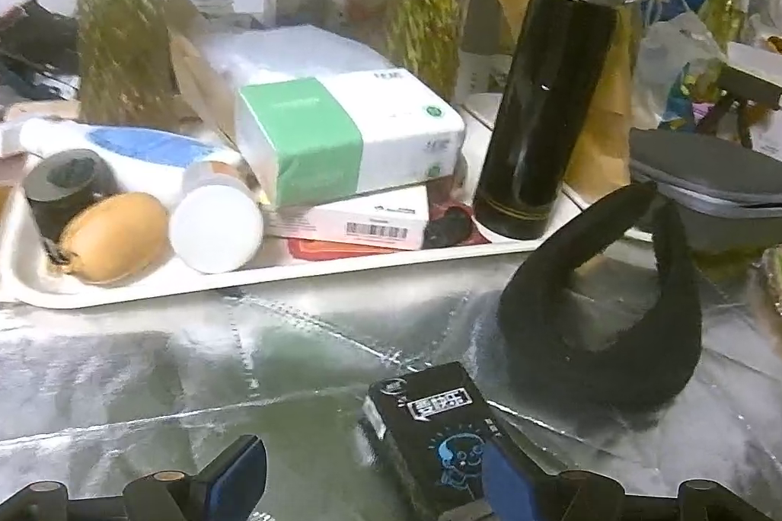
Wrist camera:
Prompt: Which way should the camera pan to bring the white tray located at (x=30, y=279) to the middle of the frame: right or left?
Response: Left

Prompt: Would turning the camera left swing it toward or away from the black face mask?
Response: Away from

